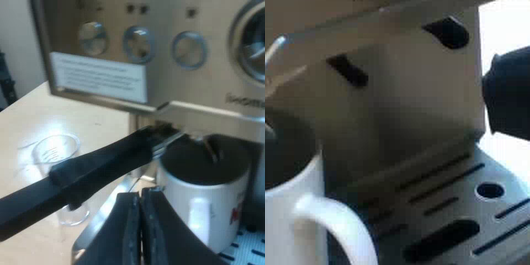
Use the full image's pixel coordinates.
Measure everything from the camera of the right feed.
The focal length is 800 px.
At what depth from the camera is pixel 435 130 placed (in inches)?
21.63

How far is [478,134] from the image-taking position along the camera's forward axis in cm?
57.5

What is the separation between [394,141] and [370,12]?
0.685 ft

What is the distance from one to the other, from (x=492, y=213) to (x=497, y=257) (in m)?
0.040

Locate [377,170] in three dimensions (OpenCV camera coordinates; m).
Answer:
(-0.014, 0.025, 0.530)

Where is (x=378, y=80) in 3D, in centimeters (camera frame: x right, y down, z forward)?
(-1.2, -3.2, 49.5)

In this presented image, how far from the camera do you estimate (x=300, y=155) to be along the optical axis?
0.397 meters

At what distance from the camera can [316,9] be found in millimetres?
309

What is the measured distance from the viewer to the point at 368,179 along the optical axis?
527mm

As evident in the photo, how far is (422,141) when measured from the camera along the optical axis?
54.5 cm

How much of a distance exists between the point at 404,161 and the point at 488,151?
0.201 feet

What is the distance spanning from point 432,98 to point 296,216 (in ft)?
0.578

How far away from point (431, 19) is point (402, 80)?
0.527 ft

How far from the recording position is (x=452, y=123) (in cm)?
55.7

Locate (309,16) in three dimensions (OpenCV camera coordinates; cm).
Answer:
(-3.3, -4.4, 30.9)

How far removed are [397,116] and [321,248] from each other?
0.425ft

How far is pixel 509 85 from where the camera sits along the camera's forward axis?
0.240 meters

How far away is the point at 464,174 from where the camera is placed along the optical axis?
535 millimetres
